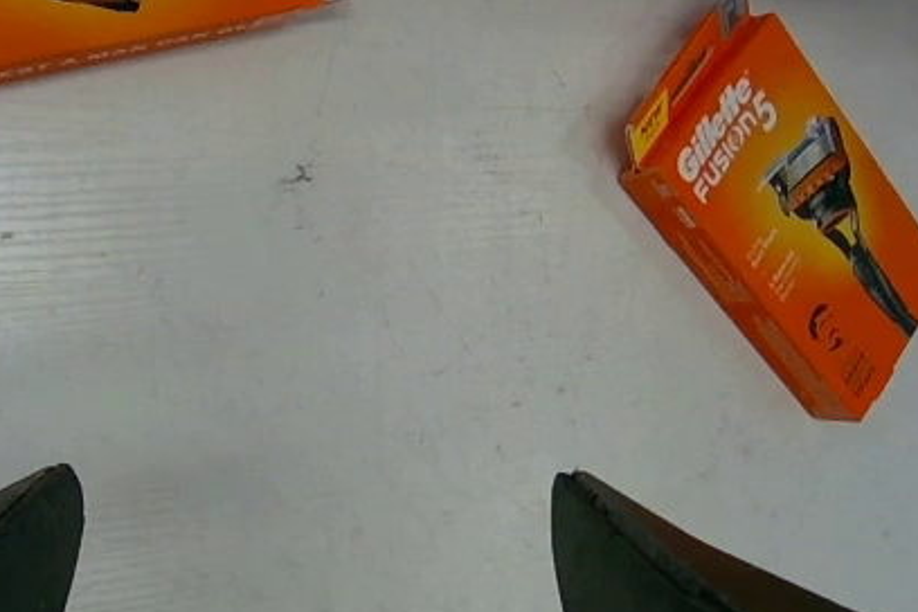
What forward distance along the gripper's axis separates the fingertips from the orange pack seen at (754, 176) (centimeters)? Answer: 24.2 centimeters
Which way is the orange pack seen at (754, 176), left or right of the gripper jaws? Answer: right
